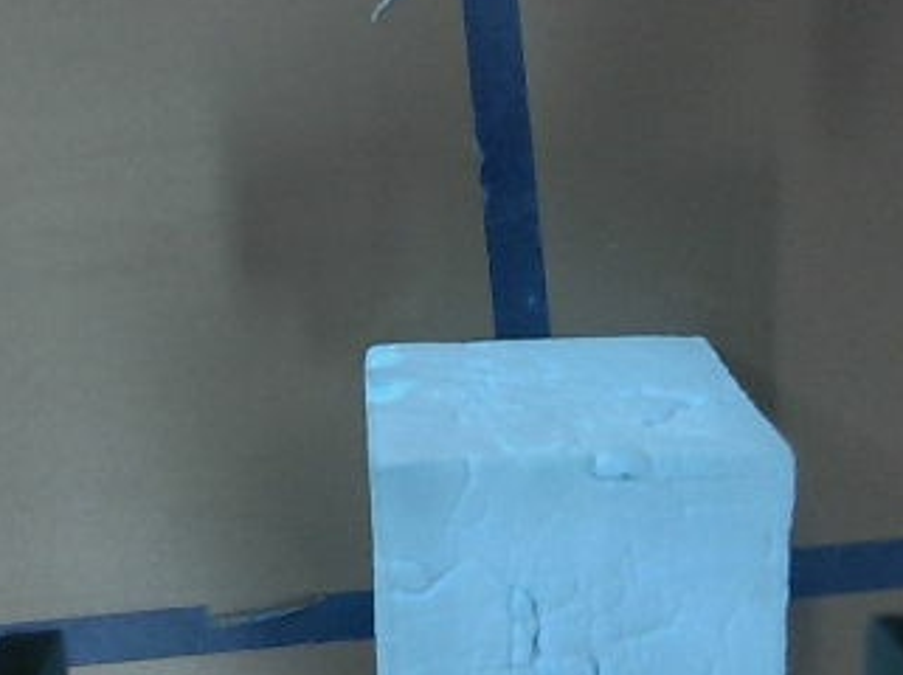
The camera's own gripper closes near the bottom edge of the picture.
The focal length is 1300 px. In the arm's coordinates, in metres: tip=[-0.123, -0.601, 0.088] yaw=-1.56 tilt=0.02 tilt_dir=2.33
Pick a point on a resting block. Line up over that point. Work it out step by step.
Resting block: at (583, 496)
Going straight down, the gripper lands at: (449, 575)
Offset right in the picture: about 0.018 m
Offset up in the picture: about 0.012 m
Picture right, in the arm's axes = (cos(yaw), sin(yaw)) = (cos(-1.56), sin(-1.56)) = (0.011, -1.000)
Picture up, in the arm's axes = (-sin(yaw), cos(yaw)) = (1.000, 0.011)
Move = offset right * picture right + offset up * picture up = 0.018 * (0.011, -1.000) + 0.012 * (1.000, 0.011) = (0.012, -0.018) m
Target = tip + move = (-0.123, -0.601) + (0.012, -0.018) = (-0.111, -0.619) m
Length of the move = sqrt(0.012^2 + (-0.018)^2) = 0.022 m
Lined up already (within 0.02 m)? 0.022 >= 0.02, so no
